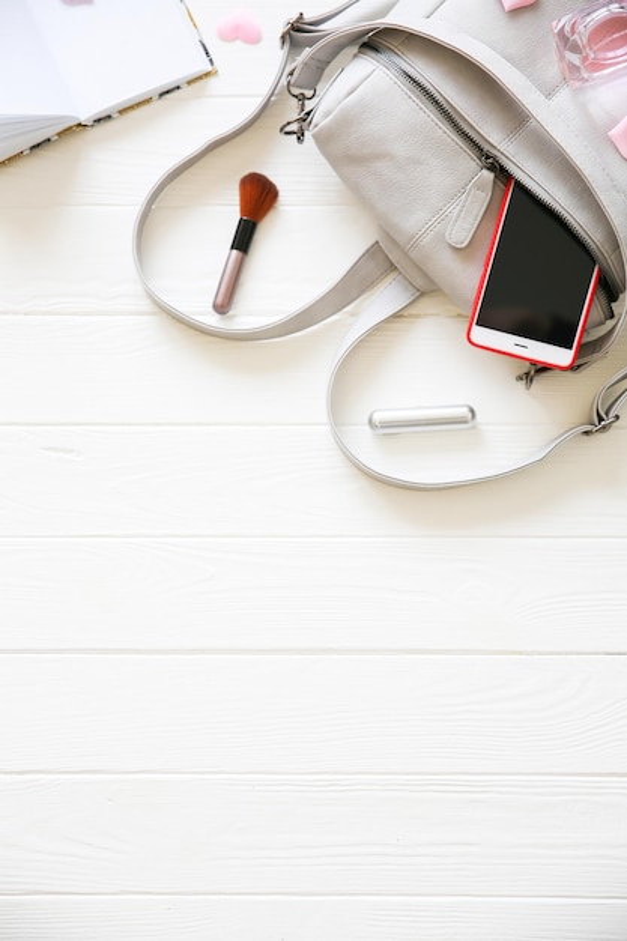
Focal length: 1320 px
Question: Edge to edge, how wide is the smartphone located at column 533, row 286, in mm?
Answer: 80 millimeters

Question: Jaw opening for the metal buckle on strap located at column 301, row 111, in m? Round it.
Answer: 0.02 meters

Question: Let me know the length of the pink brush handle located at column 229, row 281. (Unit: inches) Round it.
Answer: 2 inches

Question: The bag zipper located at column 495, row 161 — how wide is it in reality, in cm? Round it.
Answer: 1 centimeter

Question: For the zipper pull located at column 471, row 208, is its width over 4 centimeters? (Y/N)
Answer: N

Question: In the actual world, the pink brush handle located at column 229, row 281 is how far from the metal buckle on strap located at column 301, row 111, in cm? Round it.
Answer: 13 centimeters

